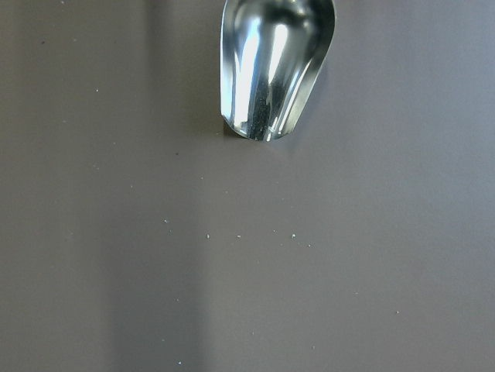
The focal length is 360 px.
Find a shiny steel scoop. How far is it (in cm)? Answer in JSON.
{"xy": [275, 70], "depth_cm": 32.0}
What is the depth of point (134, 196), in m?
0.337
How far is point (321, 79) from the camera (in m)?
0.340
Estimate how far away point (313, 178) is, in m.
0.338
